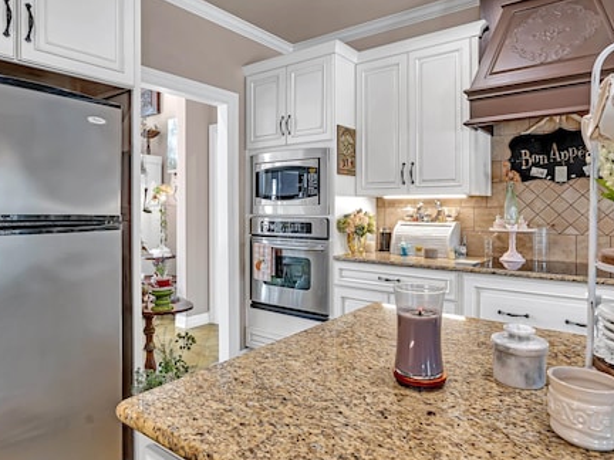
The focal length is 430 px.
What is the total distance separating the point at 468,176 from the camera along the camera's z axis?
9.22 feet

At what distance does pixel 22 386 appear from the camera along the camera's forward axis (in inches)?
61.3

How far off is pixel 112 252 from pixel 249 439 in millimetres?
1419

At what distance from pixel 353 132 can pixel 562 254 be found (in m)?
1.65

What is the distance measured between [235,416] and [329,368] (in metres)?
0.31

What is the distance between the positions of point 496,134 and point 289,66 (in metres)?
1.60

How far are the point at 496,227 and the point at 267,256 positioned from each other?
5.45ft

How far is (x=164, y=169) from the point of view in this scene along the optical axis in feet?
19.5

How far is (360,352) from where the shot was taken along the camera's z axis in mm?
1138

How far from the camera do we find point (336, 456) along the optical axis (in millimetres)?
669

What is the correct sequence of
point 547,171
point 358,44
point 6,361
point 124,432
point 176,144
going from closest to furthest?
1. point 6,361
2. point 124,432
3. point 547,171
4. point 358,44
5. point 176,144

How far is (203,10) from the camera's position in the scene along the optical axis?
10.1 feet

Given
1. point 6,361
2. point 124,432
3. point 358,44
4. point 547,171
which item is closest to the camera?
point 6,361

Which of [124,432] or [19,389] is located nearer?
[19,389]

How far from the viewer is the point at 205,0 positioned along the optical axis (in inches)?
119

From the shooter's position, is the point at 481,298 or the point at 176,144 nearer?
the point at 481,298

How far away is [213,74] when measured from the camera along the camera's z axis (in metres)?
3.23

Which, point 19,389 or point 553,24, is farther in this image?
point 553,24

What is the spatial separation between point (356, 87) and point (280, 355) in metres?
2.62

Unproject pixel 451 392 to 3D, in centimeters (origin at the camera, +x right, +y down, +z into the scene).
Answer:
(30, 34, 90)

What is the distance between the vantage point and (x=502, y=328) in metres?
1.40

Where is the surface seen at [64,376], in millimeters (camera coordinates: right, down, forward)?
(-972, 590, 1687)

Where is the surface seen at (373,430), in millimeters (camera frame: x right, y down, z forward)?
(115, 351, 744)
